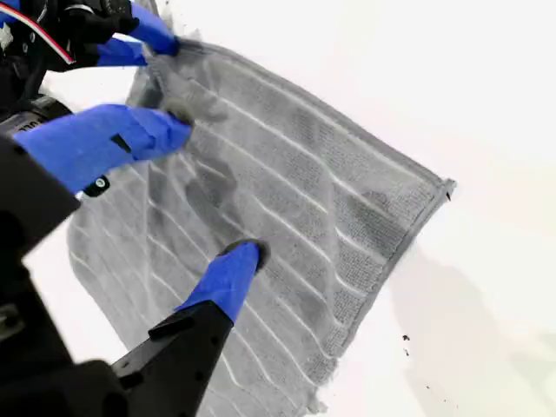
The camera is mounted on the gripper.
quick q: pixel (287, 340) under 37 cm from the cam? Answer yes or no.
Yes

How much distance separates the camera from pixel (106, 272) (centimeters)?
40.5 cm

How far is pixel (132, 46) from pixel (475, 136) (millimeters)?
257 mm

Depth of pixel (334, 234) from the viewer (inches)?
9.5 in

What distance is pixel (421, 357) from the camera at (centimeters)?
21.8 cm

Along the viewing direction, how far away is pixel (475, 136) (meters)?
0.190 m

